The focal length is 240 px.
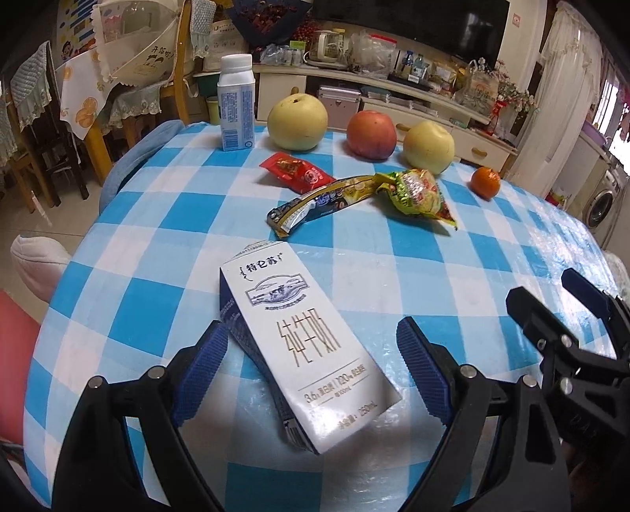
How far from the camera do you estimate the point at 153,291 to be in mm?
159

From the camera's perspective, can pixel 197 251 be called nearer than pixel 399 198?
Yes

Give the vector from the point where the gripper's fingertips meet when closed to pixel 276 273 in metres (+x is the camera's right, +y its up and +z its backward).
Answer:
(-0.022, 0.024, -0.022)

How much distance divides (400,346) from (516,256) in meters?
0.264

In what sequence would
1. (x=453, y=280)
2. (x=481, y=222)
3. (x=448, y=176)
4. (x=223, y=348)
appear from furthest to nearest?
(x=448, y=176) > (x=481, y=222) > (x=453, y=280) > (x=223, y=348)

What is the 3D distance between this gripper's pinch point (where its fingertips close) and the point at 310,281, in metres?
0.029

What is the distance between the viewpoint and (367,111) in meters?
0.286

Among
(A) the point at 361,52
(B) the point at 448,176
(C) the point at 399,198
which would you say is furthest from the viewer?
(A) the point at 361,52

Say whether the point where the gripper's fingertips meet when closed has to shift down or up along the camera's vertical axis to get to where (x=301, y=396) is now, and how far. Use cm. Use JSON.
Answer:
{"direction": "down", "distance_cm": 3.1}

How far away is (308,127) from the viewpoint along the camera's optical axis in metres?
0.274

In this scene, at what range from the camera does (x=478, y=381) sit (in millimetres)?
60

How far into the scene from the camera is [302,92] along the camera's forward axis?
1.039 metres

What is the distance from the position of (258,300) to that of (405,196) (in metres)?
0.172

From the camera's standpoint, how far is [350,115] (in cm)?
109.1

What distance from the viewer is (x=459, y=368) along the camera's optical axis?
69 mm

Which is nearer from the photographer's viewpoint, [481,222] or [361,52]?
[481,222]

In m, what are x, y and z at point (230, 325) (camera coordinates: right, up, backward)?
(-0.051, -0.042, -0.141)

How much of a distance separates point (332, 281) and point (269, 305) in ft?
0.213

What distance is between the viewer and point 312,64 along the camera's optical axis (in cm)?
94.5

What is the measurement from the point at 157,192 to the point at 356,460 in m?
0.311

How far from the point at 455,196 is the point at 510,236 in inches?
4.09

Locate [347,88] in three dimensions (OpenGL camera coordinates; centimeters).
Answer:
(19.2, 89.4, -103.8)

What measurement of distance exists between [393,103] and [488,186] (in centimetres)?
108.3

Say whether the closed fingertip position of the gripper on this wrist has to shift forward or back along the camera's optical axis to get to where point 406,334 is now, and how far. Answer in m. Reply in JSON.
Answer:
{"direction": "back", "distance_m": 0.029}

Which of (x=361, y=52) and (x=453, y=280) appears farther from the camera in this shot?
(x=361, y=52)

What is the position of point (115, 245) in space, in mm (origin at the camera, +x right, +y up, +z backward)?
(-193, 12, -180)

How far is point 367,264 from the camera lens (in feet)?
0.652
